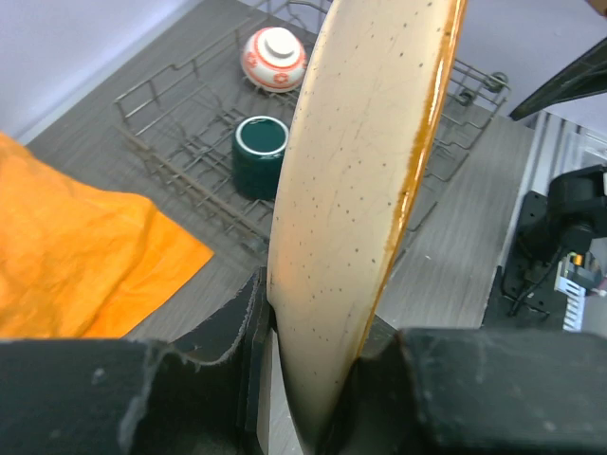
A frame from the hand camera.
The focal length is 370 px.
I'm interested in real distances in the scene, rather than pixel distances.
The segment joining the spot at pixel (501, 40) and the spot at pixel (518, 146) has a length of 186 mm.
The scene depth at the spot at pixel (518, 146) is 664 mm.
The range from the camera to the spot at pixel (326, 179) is 67 mm.
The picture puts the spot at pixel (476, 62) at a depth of 688 mm.
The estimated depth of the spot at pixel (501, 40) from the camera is 641 mm.
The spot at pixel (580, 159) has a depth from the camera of 662 mm.
